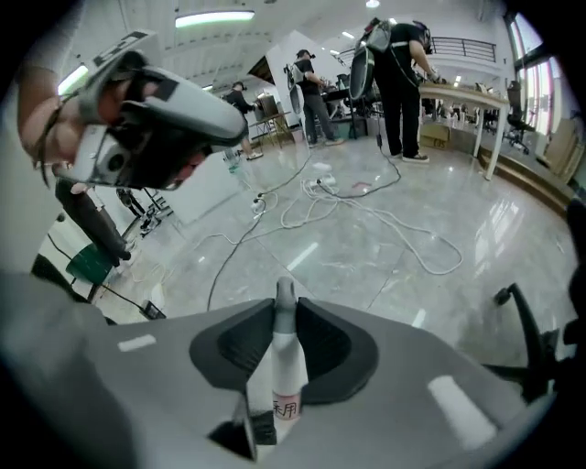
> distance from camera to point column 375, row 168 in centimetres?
107.1 cm
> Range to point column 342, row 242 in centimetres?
62.0 cm
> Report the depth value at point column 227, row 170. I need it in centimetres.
136.0 cm
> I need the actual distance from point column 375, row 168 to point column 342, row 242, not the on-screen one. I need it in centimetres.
93.5 cm
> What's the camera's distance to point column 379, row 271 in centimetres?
46.8 cm
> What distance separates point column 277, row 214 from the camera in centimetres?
92.3 cm
